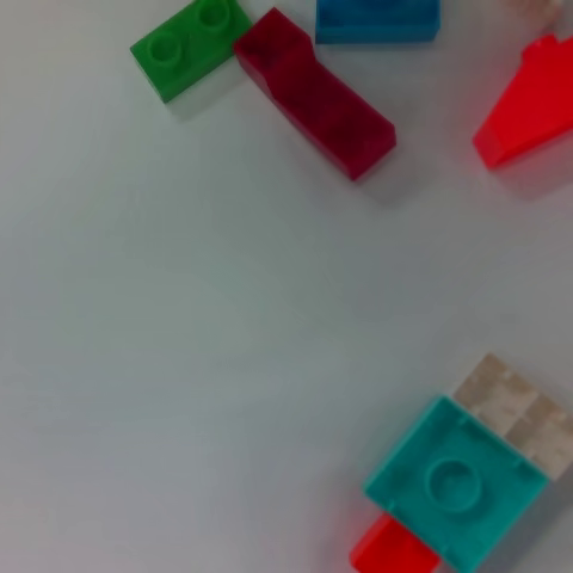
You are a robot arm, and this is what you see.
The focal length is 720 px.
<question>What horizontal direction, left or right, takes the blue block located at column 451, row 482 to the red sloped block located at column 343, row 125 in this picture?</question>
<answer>left</answer>
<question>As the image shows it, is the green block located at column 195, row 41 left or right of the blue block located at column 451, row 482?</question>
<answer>left</answer>
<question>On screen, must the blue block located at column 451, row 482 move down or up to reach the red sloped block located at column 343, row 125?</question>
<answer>up</answer>
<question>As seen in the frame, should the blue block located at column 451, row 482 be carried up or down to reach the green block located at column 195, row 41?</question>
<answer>up</answer>
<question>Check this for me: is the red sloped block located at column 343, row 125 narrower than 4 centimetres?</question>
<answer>Yes.</answer>
